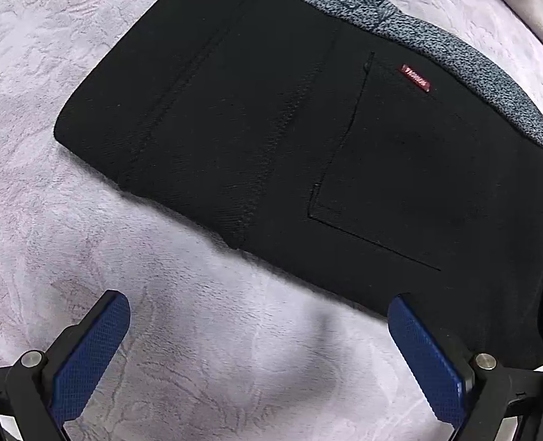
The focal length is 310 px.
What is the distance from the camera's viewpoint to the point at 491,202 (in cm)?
17.1

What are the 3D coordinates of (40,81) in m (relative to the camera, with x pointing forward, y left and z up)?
(0.124, 0.128, 0.076)

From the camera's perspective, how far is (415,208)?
0.517ft

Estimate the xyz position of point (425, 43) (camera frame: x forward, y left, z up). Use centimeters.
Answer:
(16.0, -10.3, 11.3)

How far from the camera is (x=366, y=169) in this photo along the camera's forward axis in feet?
0.50

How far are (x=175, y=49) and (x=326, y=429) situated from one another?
219mm

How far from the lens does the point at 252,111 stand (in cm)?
14.2

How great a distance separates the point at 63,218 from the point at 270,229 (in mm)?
101

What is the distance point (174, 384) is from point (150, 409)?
0.02 metres

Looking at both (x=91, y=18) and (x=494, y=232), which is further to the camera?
(x=494, y=232)

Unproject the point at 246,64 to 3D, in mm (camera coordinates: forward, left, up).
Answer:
(142, 12, 79)

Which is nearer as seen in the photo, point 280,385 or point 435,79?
point 280,385

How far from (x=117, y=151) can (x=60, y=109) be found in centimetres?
4.8

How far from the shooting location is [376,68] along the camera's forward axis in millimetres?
159

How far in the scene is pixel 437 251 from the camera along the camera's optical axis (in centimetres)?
15.9

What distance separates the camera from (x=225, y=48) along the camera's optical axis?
0.459ft

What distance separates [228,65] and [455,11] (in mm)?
210

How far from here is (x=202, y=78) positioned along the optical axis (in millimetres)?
137

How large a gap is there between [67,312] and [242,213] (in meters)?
0.10

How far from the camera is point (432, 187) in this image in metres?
0.16

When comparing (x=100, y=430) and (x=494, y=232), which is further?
(x=494, y=232)
